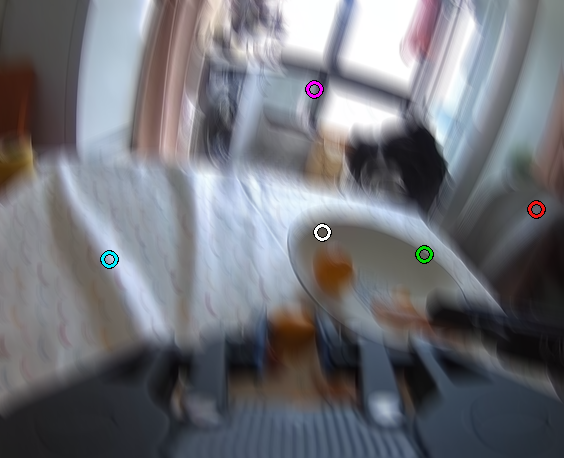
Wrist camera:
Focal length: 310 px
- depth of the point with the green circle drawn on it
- about 36.6cm
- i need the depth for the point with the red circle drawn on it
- about 83.1cm
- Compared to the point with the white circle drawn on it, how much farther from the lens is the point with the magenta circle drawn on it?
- about 229.0cm
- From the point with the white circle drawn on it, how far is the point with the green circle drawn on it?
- about 13.6cm
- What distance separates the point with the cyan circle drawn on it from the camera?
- about 25.4cm
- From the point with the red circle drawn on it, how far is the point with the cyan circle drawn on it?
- about 120.7cm
